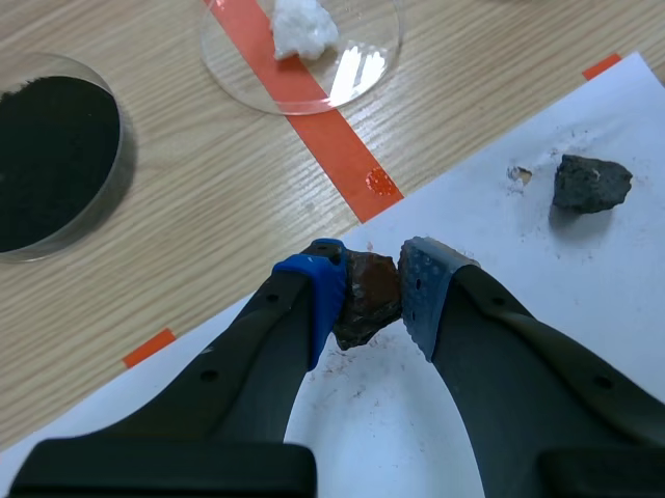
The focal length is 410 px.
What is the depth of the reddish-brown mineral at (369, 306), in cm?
14.9
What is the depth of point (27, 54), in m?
0.18
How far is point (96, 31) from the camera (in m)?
0.19
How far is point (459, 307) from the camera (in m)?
0.10
